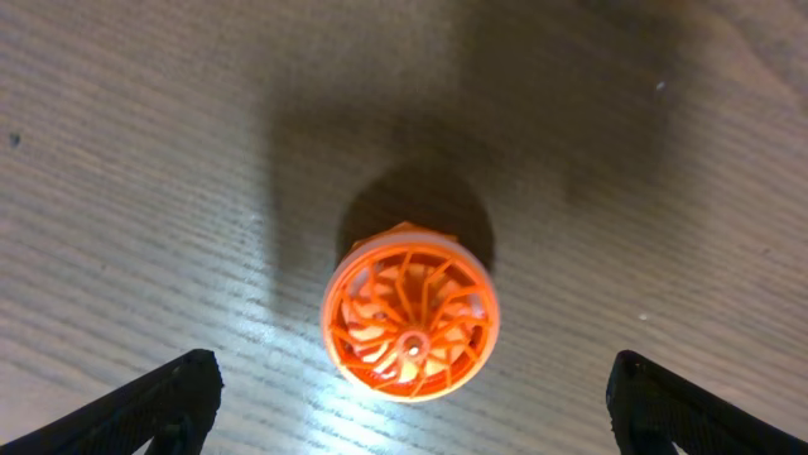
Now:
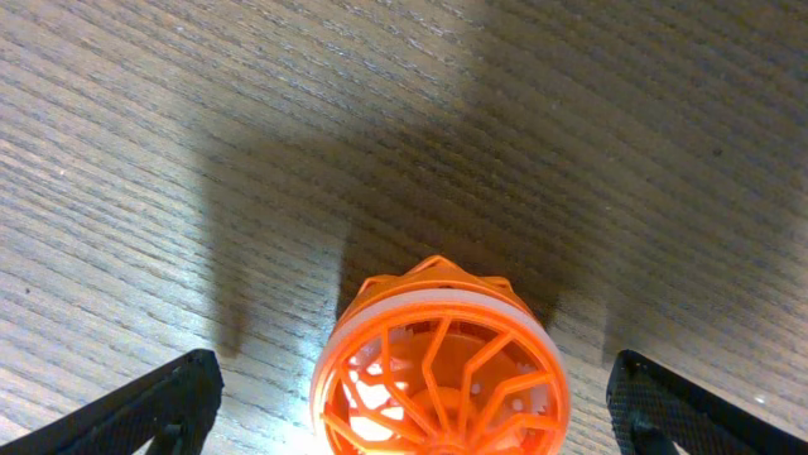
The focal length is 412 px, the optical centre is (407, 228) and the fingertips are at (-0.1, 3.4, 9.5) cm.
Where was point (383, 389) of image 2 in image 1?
[371, 306]
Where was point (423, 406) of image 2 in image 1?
[399, 312]
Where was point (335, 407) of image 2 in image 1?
[338, 321]
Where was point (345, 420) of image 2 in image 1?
[345, 330]
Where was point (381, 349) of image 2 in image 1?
[369, 277]
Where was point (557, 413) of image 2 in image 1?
[489, 315]
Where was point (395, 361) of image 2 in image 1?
[379, 286]
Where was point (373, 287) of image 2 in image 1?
[362, 241]
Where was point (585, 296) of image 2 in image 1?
[511, 248]
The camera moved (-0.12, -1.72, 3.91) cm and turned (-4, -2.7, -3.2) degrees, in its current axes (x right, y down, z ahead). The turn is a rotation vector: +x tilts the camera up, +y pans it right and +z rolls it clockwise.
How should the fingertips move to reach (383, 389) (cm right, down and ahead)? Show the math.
Same point in image 1: (371, 306)
Lens distortion: small
With the camera's turn undone = (371, 306) rotated by (4, 2.7, 3.2) degrees = (387, 275)
Disparity in y = 275 − 389 = -114 px
Pixels from centre = 275 − 228 = 47 px
Depth = (focal length × move down − pixels from centre × move ahead) ÷ disparity = (412 × (-1.72) − 47 × 3.91) ÷ (-114) = (-708.64 − 183.77) ÷ (-114) = -892.41 ÷ (-114) = 7.8 cm
Right of the camera = (x − centre x) × depth ÷ focal length = (383 − 407) × 7.8 ÷ 412 = -0.5 cm
Down from the camera = (y − centre y) × depth ÷ focal length = (389 − 228) × 7.8 ÷ 412 = 3.0 cm
Offset = (right, down, depth) − fingertips = (-0.5, 3.0, 7.8) − (-0.1, 3.4, 9.5) = (-0.4, -0.4, -1.7) cm
Between the fingers? yes
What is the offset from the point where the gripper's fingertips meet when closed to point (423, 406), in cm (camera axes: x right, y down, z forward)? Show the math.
Same point in image 1: (399, 312)
Lens distortion: small
With the camera's turn undone = (399, 312) rotated by (4, 2.7, 3.2) degrees = (415, 282)
Disparity in y = 282 − 406 = -124 px
Pixels from centre = 282 − 228 = 54 px
Depth = (focal length × move down − pixels from centre × move ahead) ÷ disparity = (412 × (-1.72) − 54 × 3.91) ÷ (-124) = (-708.64 − 211.14) ÷ (-124) = -919.78 ÷ (-124) = 7.4 cm
Right of the camera = (x − centre x) × depth ÷ focal length = (423 − 407) × 7.4 ÷ 412 = 0.3 cm
Down from the camera = (y − centre y) × depth ÷ focal length = (406 − 228) × 7.4 ÷ 412 = 3.2 cm
Offset = (right, down, depth) − fingertips = (0.3, 3.2, 7.4) − (-0.1, 3.4, 9.5) = (0.4, -0.2, -2.1) cm
Between the fingers? maybe
